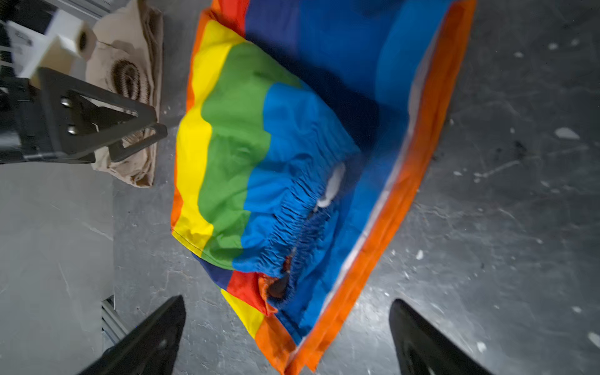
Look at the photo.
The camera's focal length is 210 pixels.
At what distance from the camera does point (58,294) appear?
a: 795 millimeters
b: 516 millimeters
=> b
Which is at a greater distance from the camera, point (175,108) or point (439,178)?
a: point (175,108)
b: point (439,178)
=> a
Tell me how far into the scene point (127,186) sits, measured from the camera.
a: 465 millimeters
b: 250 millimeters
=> a
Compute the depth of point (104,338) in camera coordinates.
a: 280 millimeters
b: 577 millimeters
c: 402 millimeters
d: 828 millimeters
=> b
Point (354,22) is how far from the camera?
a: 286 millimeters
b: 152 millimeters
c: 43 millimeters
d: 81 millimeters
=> b
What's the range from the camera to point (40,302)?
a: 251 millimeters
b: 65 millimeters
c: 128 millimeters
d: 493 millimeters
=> d
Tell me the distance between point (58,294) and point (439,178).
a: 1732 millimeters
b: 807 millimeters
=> b
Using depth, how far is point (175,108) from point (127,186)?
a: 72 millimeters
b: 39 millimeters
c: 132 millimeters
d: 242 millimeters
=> d
